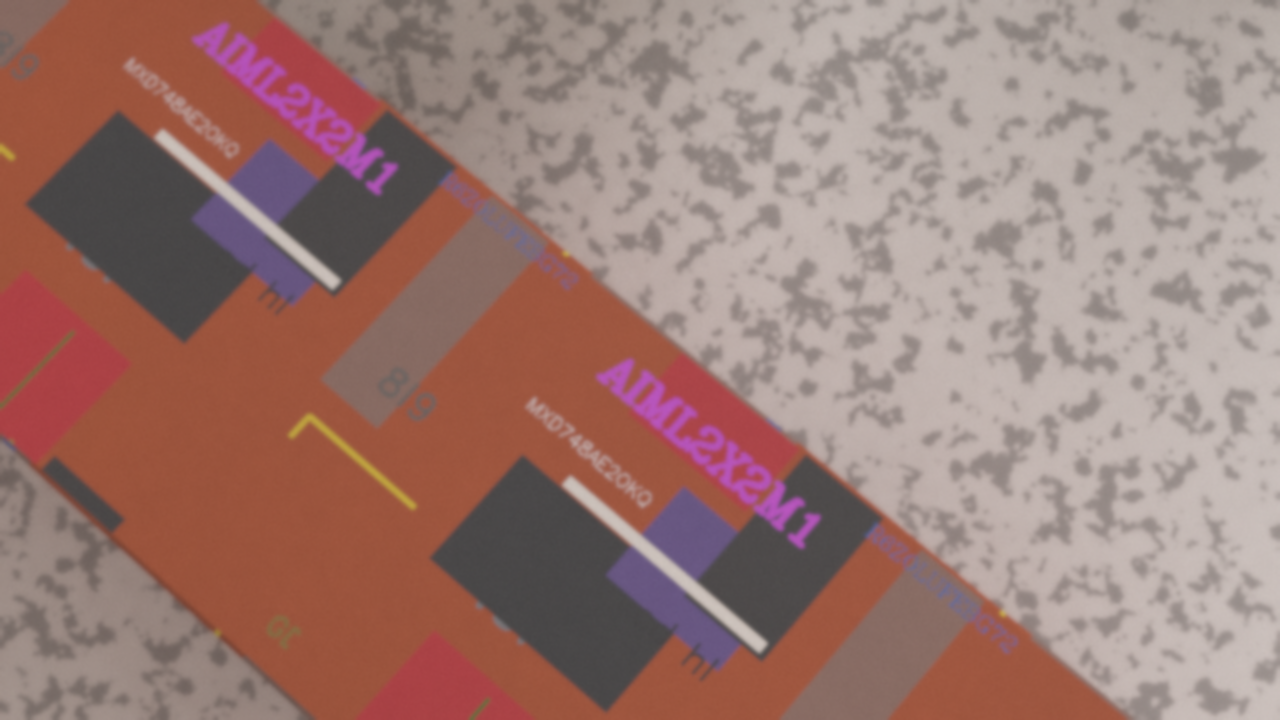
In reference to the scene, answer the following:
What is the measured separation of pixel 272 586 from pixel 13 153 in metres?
0.07

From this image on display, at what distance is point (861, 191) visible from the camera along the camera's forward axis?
0.37m

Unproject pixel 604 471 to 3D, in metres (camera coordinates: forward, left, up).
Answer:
(0.286, 0.005, -0.015)

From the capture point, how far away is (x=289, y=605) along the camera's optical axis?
0.924 ft

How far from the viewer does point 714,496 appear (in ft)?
0.94

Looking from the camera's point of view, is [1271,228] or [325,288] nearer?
[325,288]

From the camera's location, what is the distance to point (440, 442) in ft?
0.94

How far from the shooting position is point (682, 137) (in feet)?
1.21

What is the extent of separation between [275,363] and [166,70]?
0.156 feet

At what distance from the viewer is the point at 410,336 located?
292 mm

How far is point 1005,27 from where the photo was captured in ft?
1.23

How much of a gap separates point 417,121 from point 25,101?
8.4 centimetres

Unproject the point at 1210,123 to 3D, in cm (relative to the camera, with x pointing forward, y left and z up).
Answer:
(36.9, -10.0, 4.2)

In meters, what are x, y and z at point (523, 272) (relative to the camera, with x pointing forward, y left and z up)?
(0.294, 0.016, 0.012)

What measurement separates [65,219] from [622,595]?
0.314 ft

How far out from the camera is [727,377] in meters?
0.36

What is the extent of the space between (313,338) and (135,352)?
0.03 m

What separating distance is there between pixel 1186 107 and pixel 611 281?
0.348 ft

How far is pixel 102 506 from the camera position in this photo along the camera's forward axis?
0.29 metres

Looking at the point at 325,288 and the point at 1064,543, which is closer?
the point at 325,288

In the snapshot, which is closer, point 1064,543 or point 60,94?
point 60,94
